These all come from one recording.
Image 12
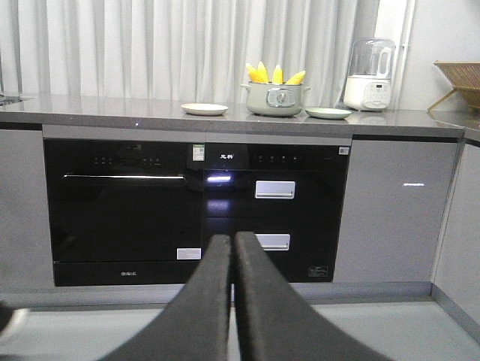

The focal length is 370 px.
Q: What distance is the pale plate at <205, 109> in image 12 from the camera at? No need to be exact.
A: 5 feet.
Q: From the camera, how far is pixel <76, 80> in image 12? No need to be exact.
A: 6 feet.
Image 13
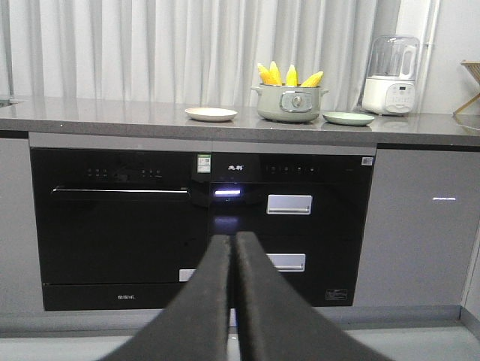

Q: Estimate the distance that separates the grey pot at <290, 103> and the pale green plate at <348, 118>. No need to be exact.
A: 1 foot.
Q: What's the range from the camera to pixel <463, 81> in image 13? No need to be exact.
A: 6 feet.
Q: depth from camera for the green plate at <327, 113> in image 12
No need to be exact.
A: 5 feet.
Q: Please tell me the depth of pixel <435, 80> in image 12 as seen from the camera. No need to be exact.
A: 7 feet.
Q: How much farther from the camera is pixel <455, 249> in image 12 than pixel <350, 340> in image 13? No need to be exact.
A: 5 feet.
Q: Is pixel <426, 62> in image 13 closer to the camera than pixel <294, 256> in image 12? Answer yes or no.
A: No.
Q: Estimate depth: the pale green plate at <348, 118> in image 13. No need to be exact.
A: 5 feet.
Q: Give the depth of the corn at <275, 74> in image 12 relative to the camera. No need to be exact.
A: 5 feet.
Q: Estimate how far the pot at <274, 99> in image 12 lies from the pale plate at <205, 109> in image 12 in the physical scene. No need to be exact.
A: 1 foot.
